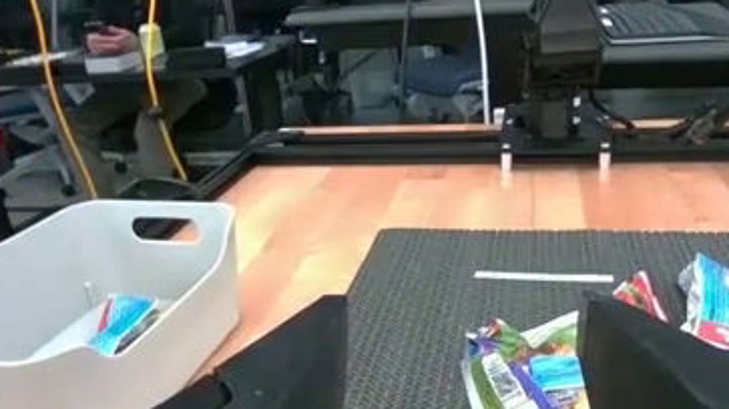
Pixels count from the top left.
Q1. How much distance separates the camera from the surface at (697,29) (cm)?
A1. 106.6 cm

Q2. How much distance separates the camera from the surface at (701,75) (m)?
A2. 0.964 m

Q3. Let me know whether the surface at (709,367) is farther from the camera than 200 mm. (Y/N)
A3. N

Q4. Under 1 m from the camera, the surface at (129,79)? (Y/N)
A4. N

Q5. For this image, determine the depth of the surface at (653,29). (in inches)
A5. 42.8 in

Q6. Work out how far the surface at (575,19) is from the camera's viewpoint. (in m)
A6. 0.655 m

